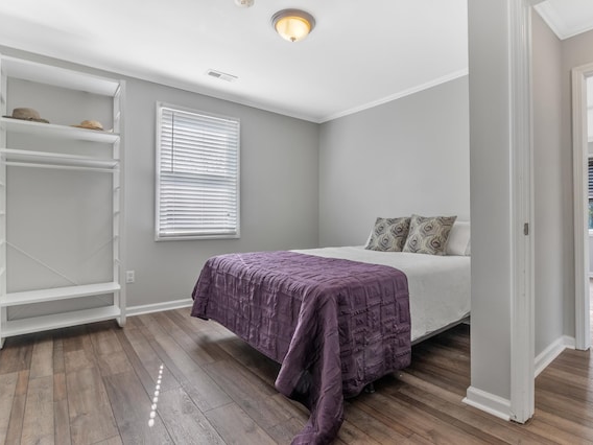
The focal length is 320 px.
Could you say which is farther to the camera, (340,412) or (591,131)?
(591,131)

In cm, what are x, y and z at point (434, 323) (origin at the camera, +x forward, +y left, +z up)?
(218, -95, -69)

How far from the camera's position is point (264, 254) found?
9.36ft

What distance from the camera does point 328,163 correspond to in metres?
4.74

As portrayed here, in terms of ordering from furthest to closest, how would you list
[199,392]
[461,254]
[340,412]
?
[461,254], [199,392], [340,412]

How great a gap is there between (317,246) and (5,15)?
392 centimetres

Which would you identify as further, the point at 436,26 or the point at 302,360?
the point at 436,26

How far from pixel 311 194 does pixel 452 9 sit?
2.92m

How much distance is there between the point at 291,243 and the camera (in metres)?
4.58

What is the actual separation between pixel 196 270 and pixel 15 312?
1562mm

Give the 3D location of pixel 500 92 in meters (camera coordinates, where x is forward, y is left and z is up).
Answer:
(1.57, -1.01, 0.64)

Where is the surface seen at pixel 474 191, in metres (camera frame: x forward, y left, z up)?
(1.68, -0.94, 0.16)

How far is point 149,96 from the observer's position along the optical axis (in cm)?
346

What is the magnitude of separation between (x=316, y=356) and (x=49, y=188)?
9.29ft

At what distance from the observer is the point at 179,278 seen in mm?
3635

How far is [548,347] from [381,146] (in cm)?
265

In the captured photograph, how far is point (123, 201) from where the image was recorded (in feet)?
9.49

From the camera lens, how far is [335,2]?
219 centimetres

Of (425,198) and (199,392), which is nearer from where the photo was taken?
(199,392)

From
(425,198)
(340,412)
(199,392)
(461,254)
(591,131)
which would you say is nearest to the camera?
(340,412)

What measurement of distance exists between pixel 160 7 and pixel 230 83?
127 centimetres

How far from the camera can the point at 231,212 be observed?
13.2 feet

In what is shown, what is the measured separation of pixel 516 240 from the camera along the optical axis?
4.96 feet
